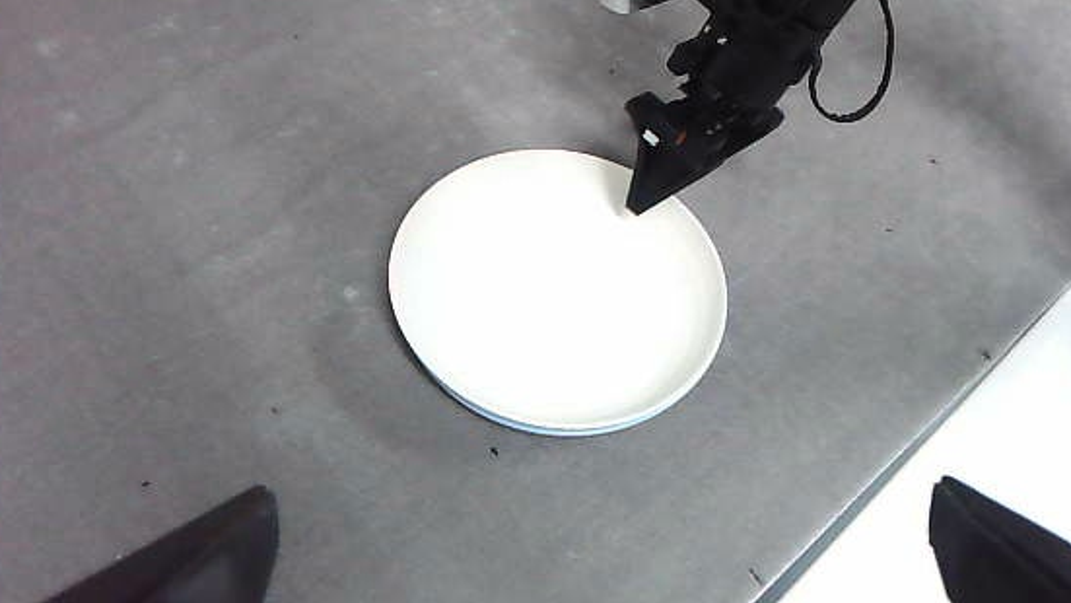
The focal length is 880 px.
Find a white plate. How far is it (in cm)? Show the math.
Pixel: (568, 314)
Opposite edges: (389, 292), (725, 292)
Size in the image = 725 - 389 = 336 px
Actual size ≈ 20.5 cm
Distance = focal length · actual size / size in the image = 880 · 20.5 / 336 = 53.7 cm
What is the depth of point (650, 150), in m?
0.543
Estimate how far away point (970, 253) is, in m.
0.613
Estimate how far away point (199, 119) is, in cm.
59.4
